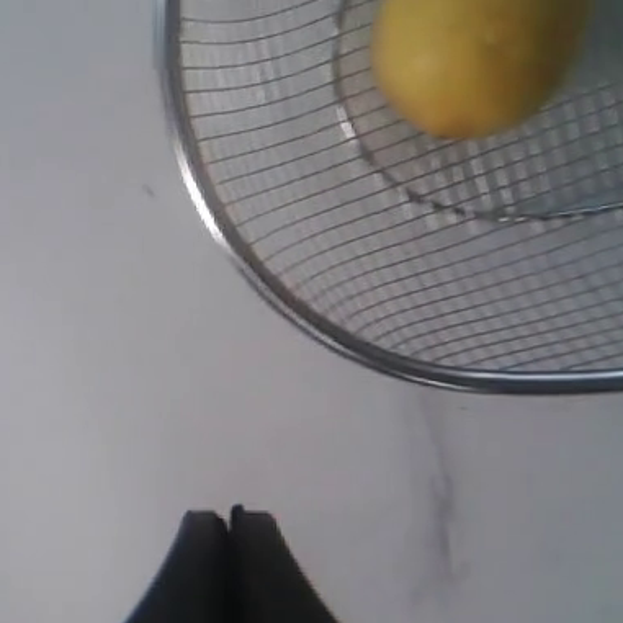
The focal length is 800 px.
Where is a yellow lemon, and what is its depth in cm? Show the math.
Location: (468, 69)
Edge pixels: (373, 69), (568, 69)
Size in pixels = 568 - 373 = 195 px
Actual size: about 5.1 cm
Distance = focal length * actual size / size in pixels = 800 * 5.1 / 195 = 20.9 cm
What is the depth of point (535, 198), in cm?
26.8
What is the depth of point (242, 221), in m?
0.282
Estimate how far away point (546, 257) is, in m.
0.276
